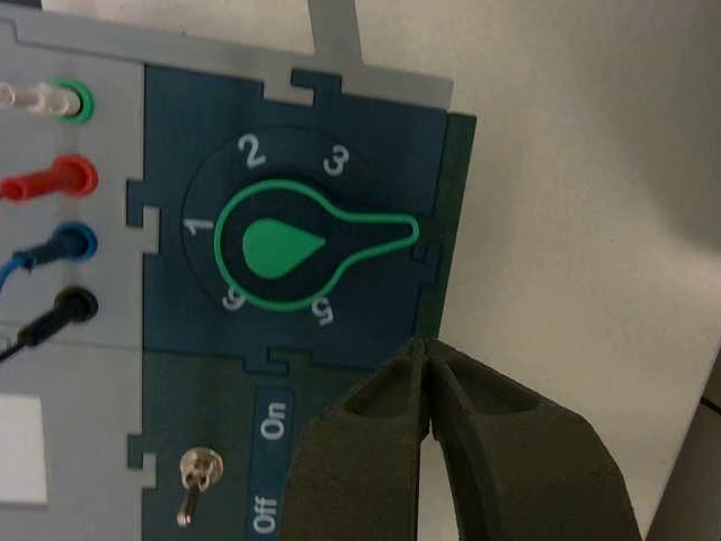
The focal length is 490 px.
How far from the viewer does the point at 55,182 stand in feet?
0.51

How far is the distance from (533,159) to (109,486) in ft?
0.82

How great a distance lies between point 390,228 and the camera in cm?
16.7

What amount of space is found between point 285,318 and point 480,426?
0.370 ft

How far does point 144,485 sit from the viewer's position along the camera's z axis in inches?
8.05

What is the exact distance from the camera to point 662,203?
266mm

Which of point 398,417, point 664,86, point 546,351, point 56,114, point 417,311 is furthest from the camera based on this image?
point 546,351

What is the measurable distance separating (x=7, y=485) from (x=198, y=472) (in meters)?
0.08

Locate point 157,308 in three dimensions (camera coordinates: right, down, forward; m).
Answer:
(-0.074, 0.014, 0.183)

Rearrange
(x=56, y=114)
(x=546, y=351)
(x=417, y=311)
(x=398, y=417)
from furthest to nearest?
1. (x=546, y=351)
2. (x=417, y=311)
3. (x=56, y=114)
4. (x=398, y=417)

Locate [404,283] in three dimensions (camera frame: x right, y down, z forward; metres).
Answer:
(0.017, 0.005, 0.183)

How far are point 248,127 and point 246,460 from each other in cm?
13.1

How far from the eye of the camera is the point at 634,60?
0.802 ft

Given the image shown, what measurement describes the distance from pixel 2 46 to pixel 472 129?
15.1 centimetres

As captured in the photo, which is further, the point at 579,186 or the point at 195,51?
the point at 579,186

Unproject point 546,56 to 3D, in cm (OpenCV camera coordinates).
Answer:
(9.5, -10.9, 24.3)

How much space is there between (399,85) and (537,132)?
0.12 meters

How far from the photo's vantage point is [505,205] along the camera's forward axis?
0.866 ft

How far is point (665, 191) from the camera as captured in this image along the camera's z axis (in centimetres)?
26.4

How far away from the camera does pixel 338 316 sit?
0.19m

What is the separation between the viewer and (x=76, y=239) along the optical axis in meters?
0.17

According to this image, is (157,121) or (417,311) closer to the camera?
(157,121)

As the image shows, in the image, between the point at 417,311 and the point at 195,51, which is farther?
the point at 417,311
